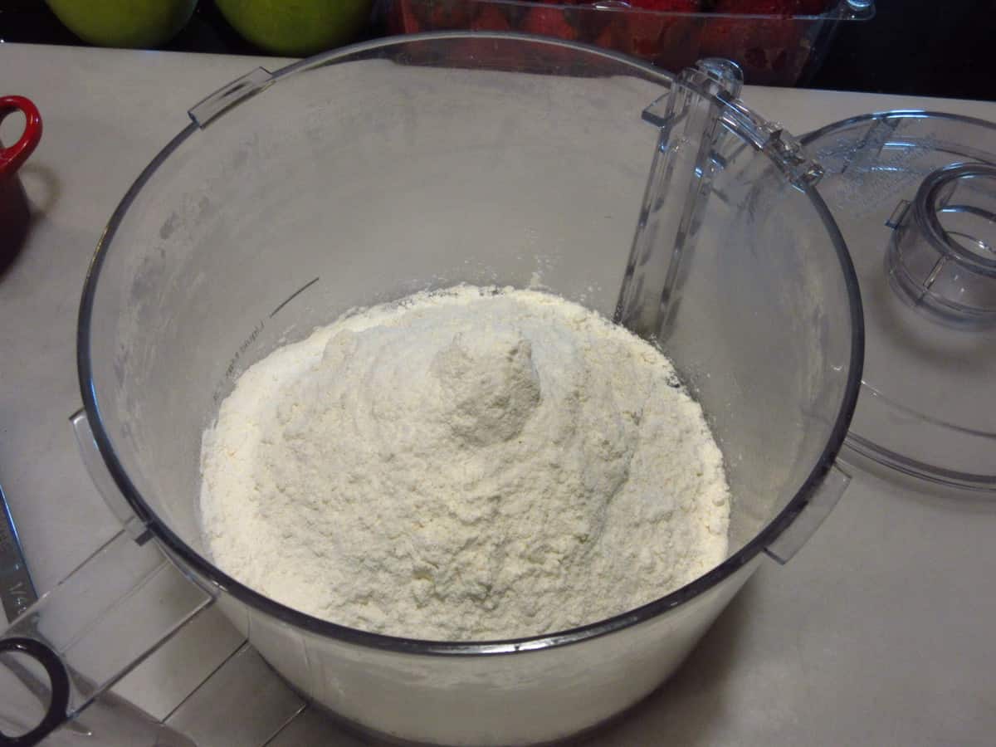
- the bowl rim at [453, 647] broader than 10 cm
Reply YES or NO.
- YES.
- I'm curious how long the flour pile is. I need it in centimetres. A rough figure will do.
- 16 cm.
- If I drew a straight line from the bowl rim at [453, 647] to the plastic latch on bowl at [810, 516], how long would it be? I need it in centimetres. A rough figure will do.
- 10 cm.
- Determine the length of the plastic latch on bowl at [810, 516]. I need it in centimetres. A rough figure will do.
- 3 cm.
